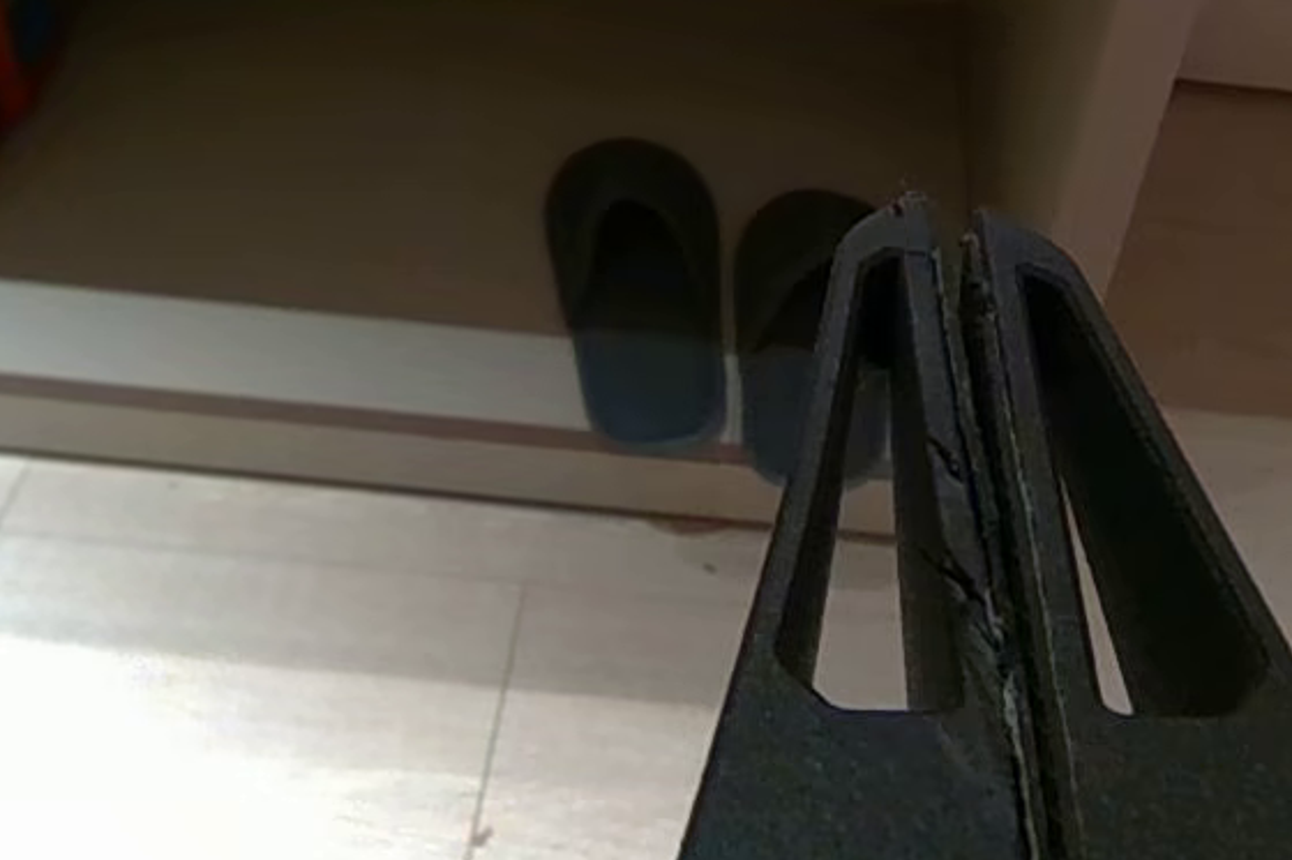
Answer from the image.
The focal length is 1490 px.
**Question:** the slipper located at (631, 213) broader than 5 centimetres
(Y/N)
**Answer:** Y

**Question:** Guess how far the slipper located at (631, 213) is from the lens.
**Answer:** 92.2 centimetres

